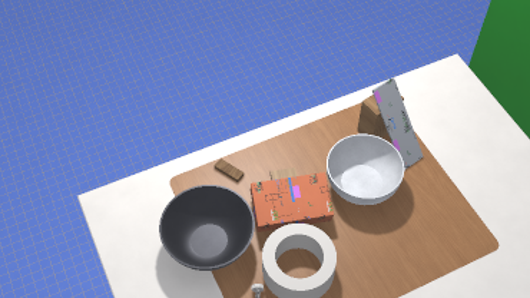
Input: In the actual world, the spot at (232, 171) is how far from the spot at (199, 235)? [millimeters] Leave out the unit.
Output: 135
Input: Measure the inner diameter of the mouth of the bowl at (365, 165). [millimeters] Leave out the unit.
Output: 126
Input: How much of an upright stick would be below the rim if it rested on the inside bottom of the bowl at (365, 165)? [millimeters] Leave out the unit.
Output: 52
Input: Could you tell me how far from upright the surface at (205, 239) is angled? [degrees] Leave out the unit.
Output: 90
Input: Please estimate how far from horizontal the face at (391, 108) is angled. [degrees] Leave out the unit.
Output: 50
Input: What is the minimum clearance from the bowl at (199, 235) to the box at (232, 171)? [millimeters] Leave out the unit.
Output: 60
